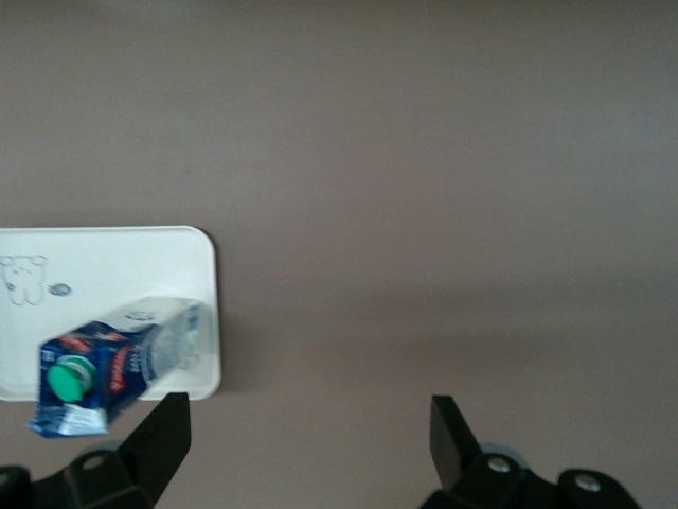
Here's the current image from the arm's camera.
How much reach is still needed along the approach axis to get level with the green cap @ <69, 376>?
14.8 cm
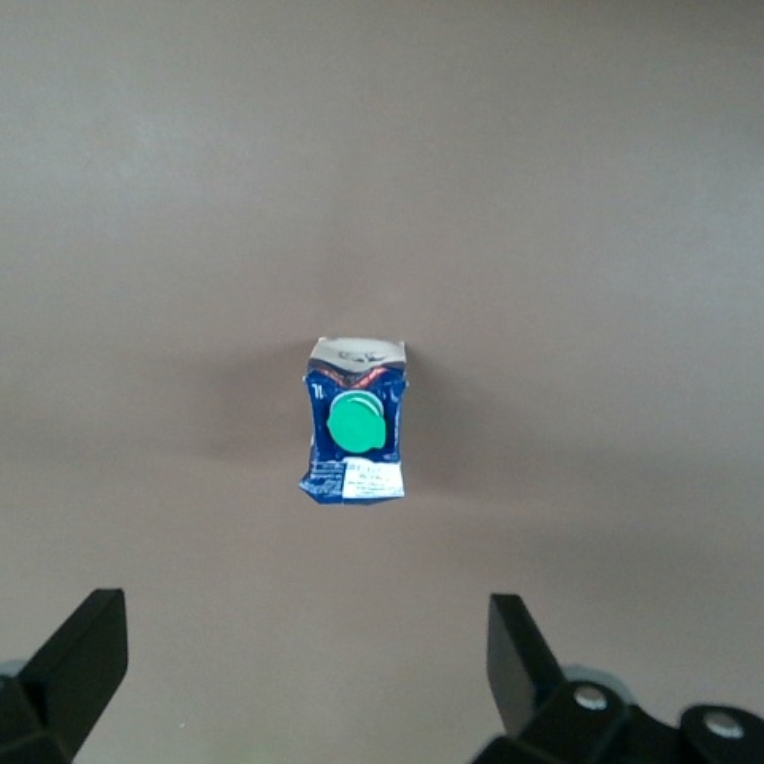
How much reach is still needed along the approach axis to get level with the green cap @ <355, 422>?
18.6 cm
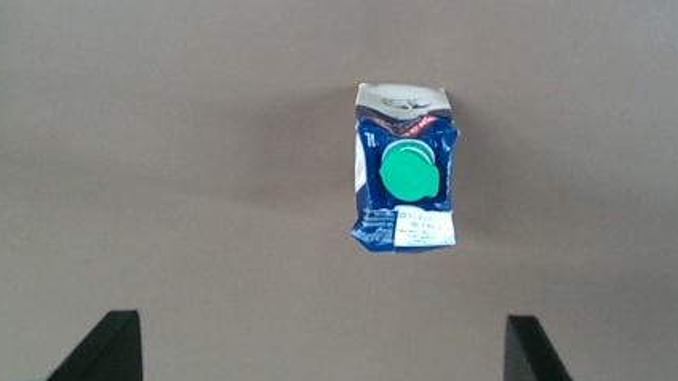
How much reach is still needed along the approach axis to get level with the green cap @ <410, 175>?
18.8 cm
